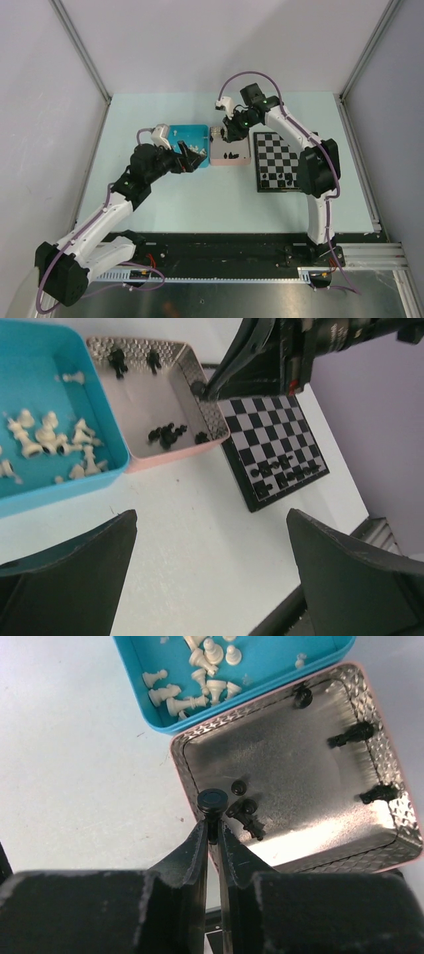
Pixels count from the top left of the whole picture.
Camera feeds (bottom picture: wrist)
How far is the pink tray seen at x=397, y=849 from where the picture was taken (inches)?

The camera is 9.0 in from the pink tray seen at x=397, y=849.

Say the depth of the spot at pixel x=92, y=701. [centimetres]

29.1 cm.

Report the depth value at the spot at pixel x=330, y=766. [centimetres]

25.3 cm.

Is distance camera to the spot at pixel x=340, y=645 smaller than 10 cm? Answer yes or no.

no

